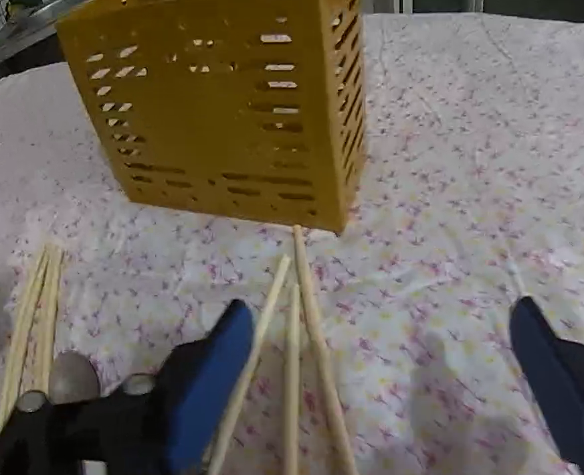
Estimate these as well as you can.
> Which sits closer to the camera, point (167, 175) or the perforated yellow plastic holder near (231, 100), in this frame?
perforated yellow plastic holder near (231, 100)
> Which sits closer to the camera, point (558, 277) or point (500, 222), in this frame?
point (558, 277)
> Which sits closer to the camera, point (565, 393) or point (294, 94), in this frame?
point (565, 393)
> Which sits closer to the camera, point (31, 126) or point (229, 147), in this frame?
point (229, 147)
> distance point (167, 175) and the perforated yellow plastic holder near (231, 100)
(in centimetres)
7.8
